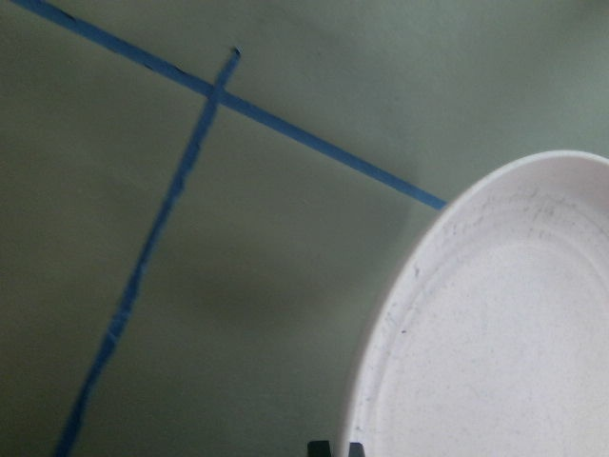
Of the two, the surface at <558, 356> and the surface at <123, 187>, which one is farther back? The surface at <123, 187> is farther.
Of the two, the surface at <59, 131> and the surface at <287, 317>, which one is farther back? The surface at <287, 317> is farther.
Of the two, the surface at <402, 433> and the surface at <592, 107>, which one is farther back? The surface at <592, 107> is farther.
please estimate depth for the surface at <206, 69>
Give it in millimetres. 299 mm or so.
Distance, the surface at <592, 107> to the surface at <287, 317>, in millimetres? About 371 mm, straight-line.
How much distance lies between the surface at <206, 69> and the surface at <59, 131>, point to point, in millimetres? 101 mm
